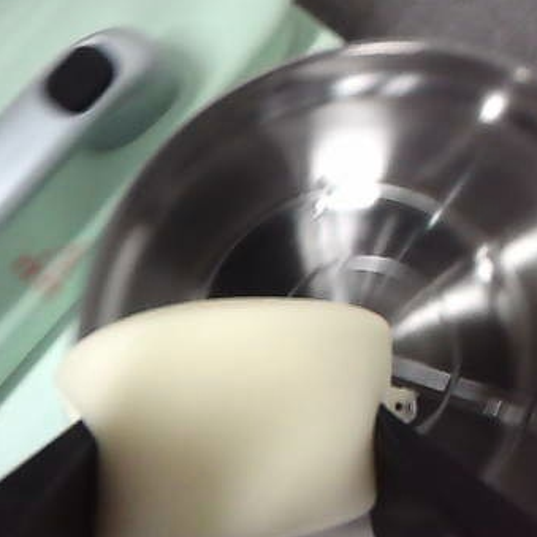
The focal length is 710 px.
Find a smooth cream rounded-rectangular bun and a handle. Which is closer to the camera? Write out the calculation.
Smooth cream rounded-rectangular bun: at (227, 411), depth ≈ 10.6 cm
Handle: at (111, 86), depth ≈ 20.2 cm
Depths: 10.6 < 20.2
Closer: smooth cream rounded-rectangular bun
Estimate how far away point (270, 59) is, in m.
0.252
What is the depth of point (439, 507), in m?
0.086
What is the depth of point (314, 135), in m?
0.194
